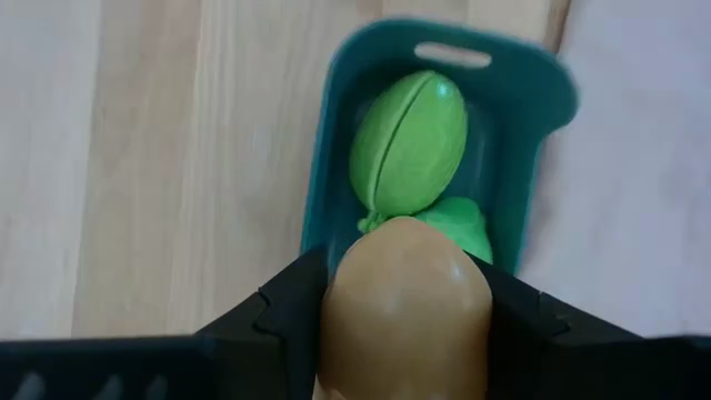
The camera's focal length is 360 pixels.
### What distance separates the tupperware at 529,167 from the orange-tan produce at 406,306 (meters)?
0.125 m.

### the camera and the orange-tan produce at 406,306 more than 0.18 m apart?
Nope.

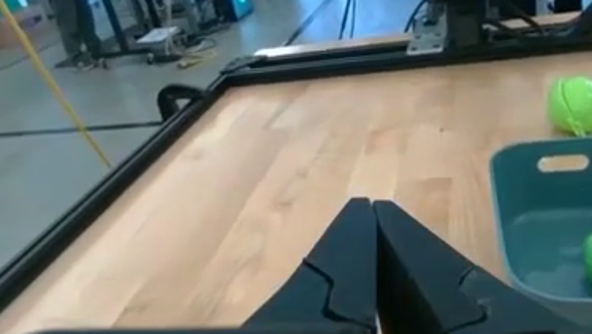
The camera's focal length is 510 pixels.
### What distance separates the tupperware at 534,190 from the spot at pixel 163,271 (meters)?
0.304 m.

### the camera and the spot at pixel 56,53 more than 12 m apart?
Nope.

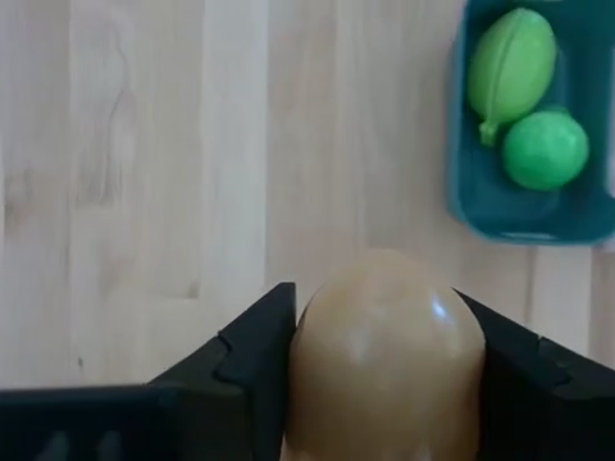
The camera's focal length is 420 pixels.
### What distance separates the orange-tan produce at 383,352 from the tupperware at 596,173 (meters)?
0.252 m.

### the camera and the orange-tan produce at 383,352 more than 0.1 m apart?
Nope.

